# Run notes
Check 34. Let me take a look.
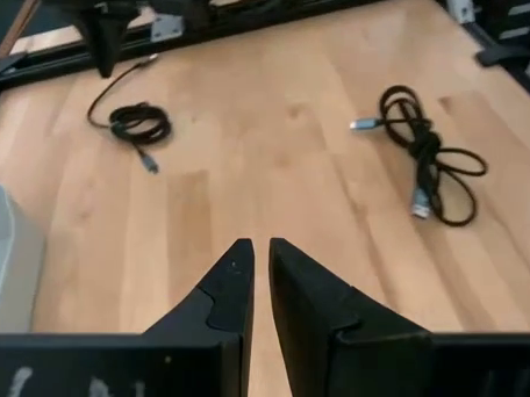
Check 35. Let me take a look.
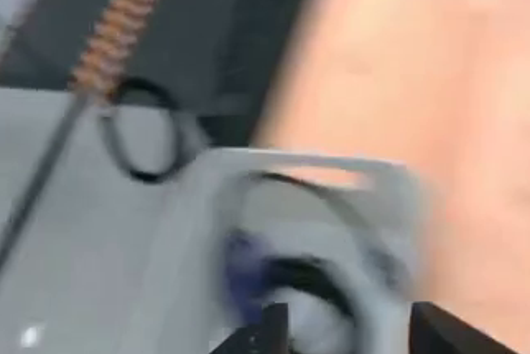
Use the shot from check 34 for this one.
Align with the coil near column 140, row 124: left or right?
Left, no doubt.
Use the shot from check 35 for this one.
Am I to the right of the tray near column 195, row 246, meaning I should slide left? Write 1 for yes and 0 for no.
1
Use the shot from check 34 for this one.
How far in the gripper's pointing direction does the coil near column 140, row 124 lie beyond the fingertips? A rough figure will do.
0.41 m or so.
